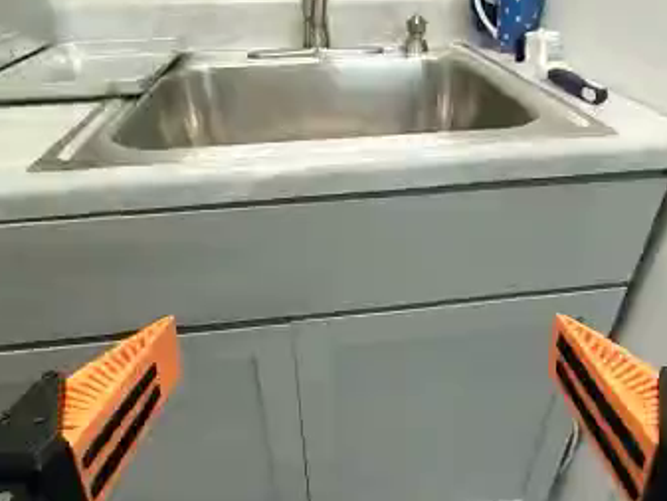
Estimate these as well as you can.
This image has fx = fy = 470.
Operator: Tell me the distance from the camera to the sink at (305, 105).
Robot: 89 cm
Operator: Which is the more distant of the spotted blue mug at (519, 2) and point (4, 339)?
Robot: the spotted blue mug at (519, 2)
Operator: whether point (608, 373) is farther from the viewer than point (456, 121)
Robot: no
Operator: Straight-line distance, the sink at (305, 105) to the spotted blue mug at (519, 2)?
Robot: 43 cm
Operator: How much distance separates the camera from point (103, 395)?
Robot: 14 cm
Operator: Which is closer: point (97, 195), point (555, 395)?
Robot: point (97, 195)
